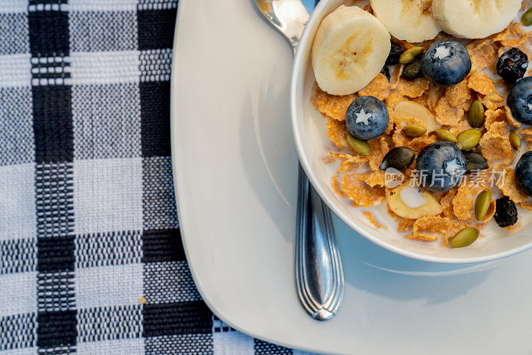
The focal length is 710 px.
Prompt: I'm about to grab the spoon handle located at (316, 255). How wide is it? Round it. Reply in plain English.
Response: For the spoon handle located at (316, 255), the width is 2 cm.

Prompt: Say the depth of the banana slice located at (348, 50). Round it. Reply in plain English.
Response: The depth at the banana slice located at (348, 50) is 25 cm.

Prompt: Set the gripper width for the dried berry located at (512, 65): how wide is it? Round it. Reply in plain English.
Response: Side to side, the width of the dried berry located at (512, 65) is about 1 cm.

Prompt: How far does the dried berry located at (512, 65) lie from the point of view of this shot? Round it. Reply in plain English.
Response: The depth at the dried berry located at (512, 65) is 25 cm.

